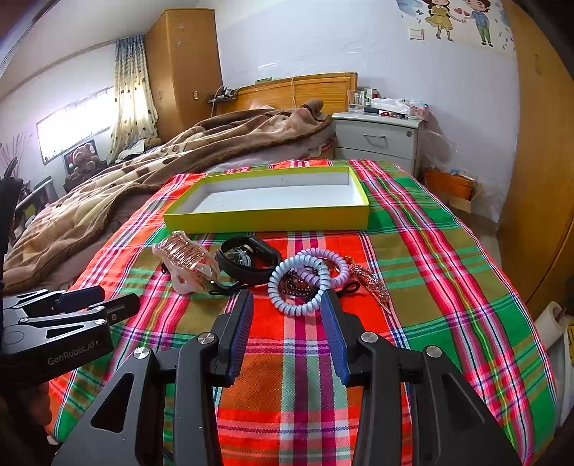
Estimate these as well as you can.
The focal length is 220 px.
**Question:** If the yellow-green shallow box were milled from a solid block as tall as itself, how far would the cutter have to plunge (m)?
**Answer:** 0.029

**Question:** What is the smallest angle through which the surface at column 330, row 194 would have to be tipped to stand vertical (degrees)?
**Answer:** 89

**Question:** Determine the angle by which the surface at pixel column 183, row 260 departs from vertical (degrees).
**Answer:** 79

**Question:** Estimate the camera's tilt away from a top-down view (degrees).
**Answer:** 56

